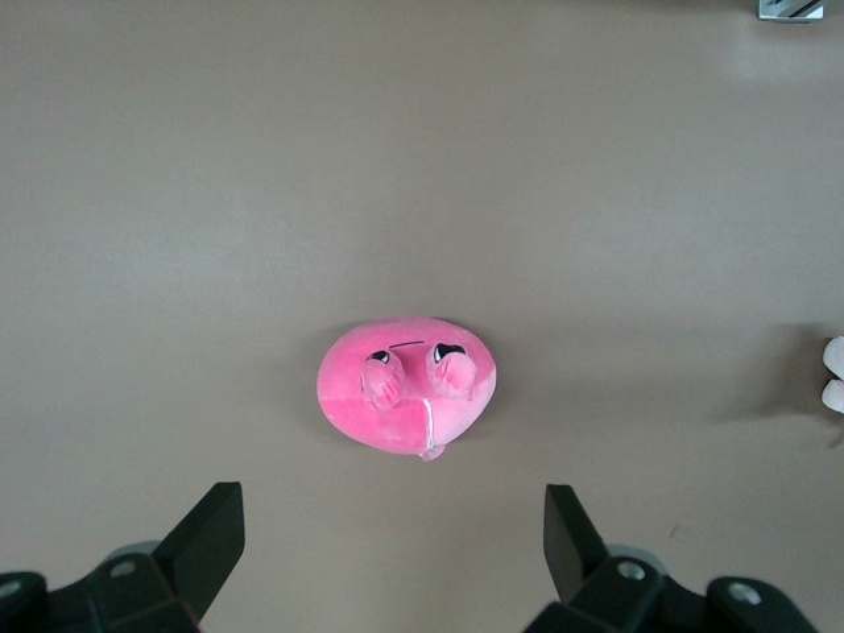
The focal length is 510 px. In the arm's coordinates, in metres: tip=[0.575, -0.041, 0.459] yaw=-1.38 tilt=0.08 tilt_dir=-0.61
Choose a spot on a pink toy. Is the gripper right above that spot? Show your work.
Pink toy: pixel (402, 383)
Where the gripper would land: (396, 385)
Gap right in the picture ≈ 0.005 m
Gap up in the picture ≈ 0.000 m
Picture right, in the arm's axes = (cos(yaw), sin(yaw)) = (cos(-1.38), sin(-1.38)) = (0.190, -0.982)
Picture up, in the arm's axes = (-sin(yaw), cos(yaw)) = (0.982, 0.190)
Move = gap right × picture right + gap up × picture up = 0.005 × (0.190, -0.982) + 0.000 × (0.982, 0.190) = (0.001, -0.005) m
Target = tip + move = (0.575, -0.041) + (0.001, -0.005) = (0.576, -0.046) m
Length of the move = √(0.001² + (-0.005)²) = 0.005 m
Lined up (within 0.02 m)? 0.005 < 0.02, so yes
